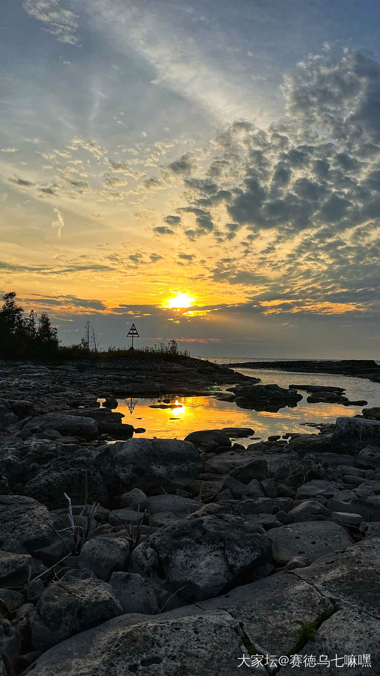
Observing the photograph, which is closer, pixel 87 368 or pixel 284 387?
pixel 284 387

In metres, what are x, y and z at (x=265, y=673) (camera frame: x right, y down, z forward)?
(0.43, 1.91, 2.36)

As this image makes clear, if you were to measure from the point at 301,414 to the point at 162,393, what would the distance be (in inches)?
336

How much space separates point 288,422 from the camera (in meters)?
14.4

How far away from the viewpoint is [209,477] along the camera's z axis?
24.1 feet

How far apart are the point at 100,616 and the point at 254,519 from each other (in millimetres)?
2539

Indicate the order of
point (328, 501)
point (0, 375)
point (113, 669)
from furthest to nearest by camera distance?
point (0, 375) > point (328, 501) > point (113, 669)

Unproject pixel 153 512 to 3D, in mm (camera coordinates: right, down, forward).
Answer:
(-486, 2303, 5480)

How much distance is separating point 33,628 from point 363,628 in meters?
2.13

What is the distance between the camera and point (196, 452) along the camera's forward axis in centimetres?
734

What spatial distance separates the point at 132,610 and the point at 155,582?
36 cm

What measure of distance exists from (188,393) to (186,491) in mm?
16017

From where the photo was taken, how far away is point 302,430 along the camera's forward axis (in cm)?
1292

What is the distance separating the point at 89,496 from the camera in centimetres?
561

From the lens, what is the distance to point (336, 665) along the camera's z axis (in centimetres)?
242

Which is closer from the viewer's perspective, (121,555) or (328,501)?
(121,555)

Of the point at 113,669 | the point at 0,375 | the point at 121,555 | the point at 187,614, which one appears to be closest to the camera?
the point at 113,669

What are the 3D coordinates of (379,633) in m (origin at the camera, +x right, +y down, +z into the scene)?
(1.18, 1.83, 2.57)

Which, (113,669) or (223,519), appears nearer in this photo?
(113,669)

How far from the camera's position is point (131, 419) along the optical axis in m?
13.6

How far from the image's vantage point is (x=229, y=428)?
40.2 ft

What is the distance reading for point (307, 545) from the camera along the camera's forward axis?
409cm

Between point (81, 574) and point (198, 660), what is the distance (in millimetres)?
1431
